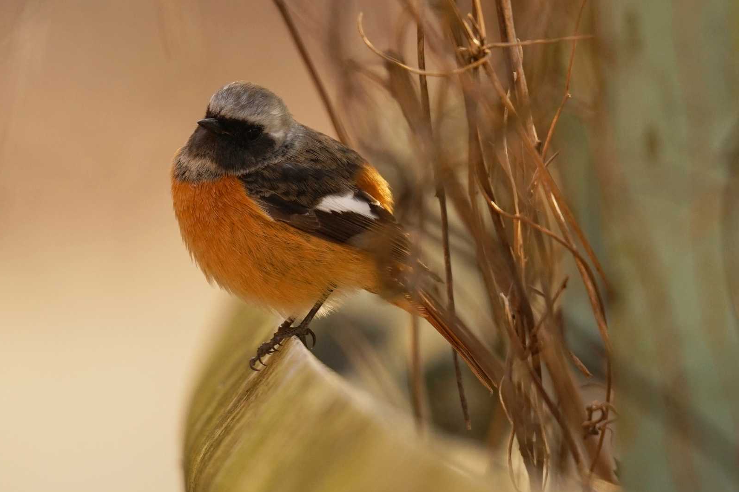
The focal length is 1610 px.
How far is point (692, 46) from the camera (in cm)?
43.4
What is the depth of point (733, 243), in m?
0.435
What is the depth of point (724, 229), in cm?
43.2
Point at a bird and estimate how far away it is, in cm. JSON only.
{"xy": [296, 221], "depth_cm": 51.2}
